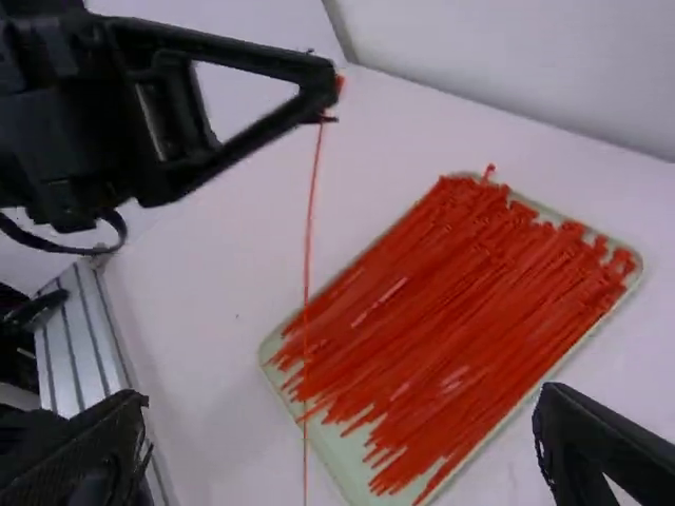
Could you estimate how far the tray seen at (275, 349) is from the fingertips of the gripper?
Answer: The tray seen at (275, 349) is located 17.3 in from the end effector's fingertips.
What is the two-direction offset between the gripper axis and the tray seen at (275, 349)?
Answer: The alignment correction needed for the tray seen at (275, 349) in gripper coordinates is 3.2 in left and 10.1 in down.
